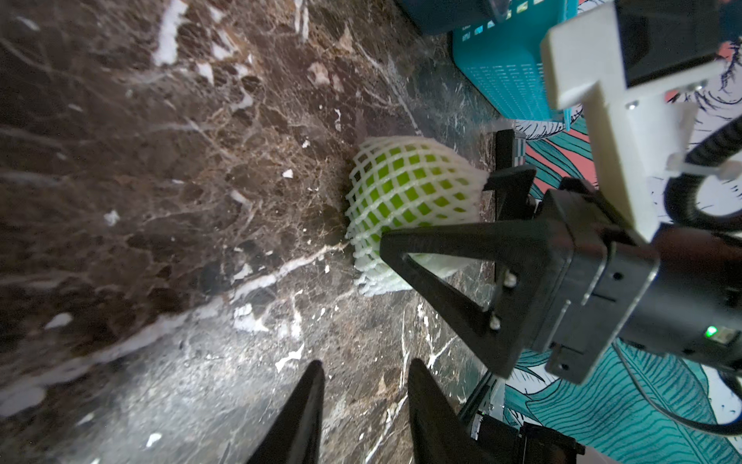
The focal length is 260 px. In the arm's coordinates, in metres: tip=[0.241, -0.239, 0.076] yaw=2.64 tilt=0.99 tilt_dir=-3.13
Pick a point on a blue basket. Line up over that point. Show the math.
Blue basket: at (496, 49)
Where the gripper would land: (268, 328)
Gap right in the image ~ 0.217 m
Gap up in the image ~ 0.207 m
Image right, in the arm's axes = (cos(yaw), sin(yaw)) = (cos(2.64), sin(2.64)) = (-0.877, 0.481)
Image up, in the arm's axes = (-sin(yaw), cos(yaw)) = (-0.481, -0.877)
Move = gap right * image right + gap up * image up = 0.217 * (-0.877, 0.481) + 0.207 * (-0.481, -0.877) = (-0.290, -0.077) m
Target = tip + move = (0.241, -0.239) + (-0.290, -0.077) = (-0.049, -0.316) m
Distance to move = sqrt((-0.290)**2 + (-0.077)**2) = 0.300 m
Lined up before moving (within 0.02 m)? 0.300 >= 0.02, so no
